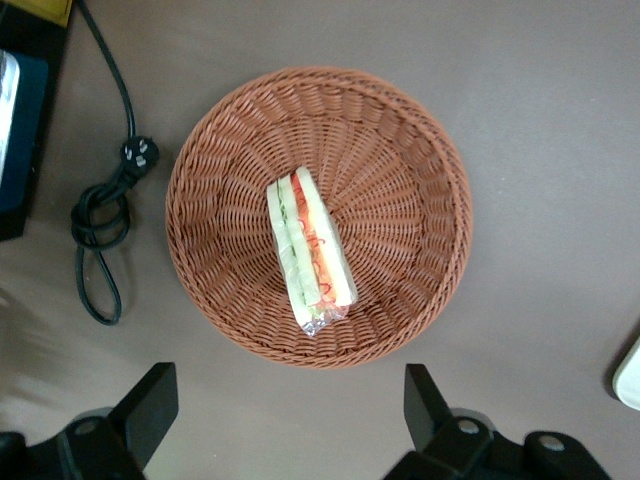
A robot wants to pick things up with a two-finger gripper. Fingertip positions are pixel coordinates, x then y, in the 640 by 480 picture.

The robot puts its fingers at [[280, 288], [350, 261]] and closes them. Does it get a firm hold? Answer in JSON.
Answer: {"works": true}

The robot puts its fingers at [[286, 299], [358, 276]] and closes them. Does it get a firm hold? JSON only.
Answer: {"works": true}

